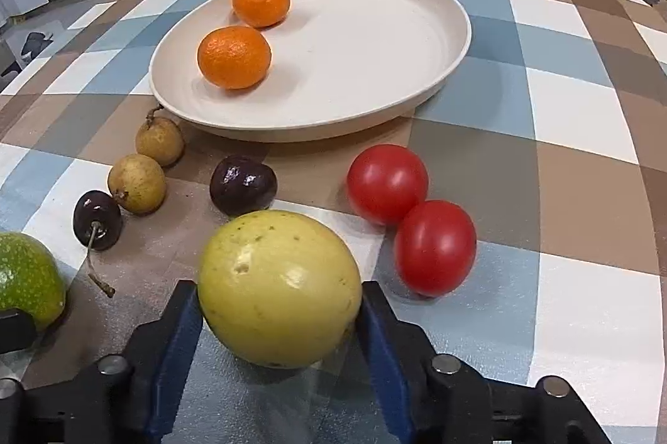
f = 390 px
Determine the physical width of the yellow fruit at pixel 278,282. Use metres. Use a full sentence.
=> From the image, the width of the yellow fruit at pixel 278,282 is estimated at 0.047 m.
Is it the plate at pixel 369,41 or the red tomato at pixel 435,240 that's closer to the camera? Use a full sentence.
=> Of the plate at pixel 369,41 and the red tomato at pixel 435,240, the camera is closer to the red tomato.
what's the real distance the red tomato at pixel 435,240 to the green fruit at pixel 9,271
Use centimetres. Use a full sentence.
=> Going straight from the red tomato at pixel 435,240 to the green fruit at pixel 9,271 covers 17.2 cm.
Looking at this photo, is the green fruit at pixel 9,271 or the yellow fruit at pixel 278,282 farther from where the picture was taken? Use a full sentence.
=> Of the pair the green fruit at pixel 9,271 and the yellow fruit at pixel 278,282, the one farther out is the green fruit.
